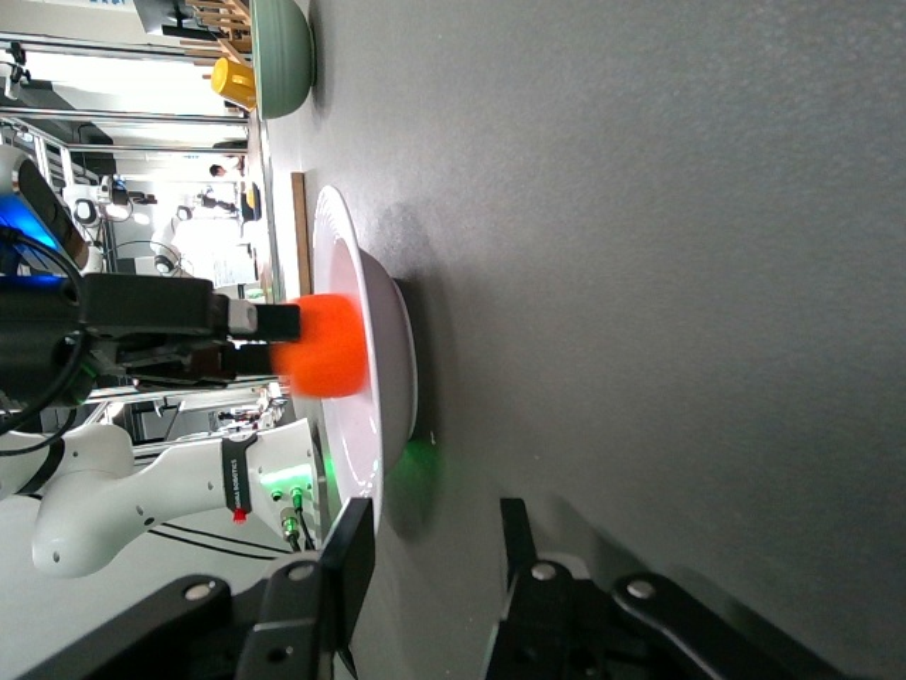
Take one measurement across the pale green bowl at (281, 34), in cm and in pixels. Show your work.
Physical size ≈ 6.0 cm
Edge pixels: (253, 60), (313, 56)
Size in the image = √((313 - 253)² + (60 - 56)²) = 60 px
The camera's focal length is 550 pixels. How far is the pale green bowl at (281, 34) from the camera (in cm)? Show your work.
Distance = focal length · physical size / size in the image = 550 · 6.0 / 60 = 55.0 cm
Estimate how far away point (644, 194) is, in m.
0.123
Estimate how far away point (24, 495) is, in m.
0.751
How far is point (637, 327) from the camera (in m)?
0.129
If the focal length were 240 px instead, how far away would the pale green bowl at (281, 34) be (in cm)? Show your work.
Distance = focal length · physical size / size in the image = 240 · 6.0 / 60 = 24.0 cm
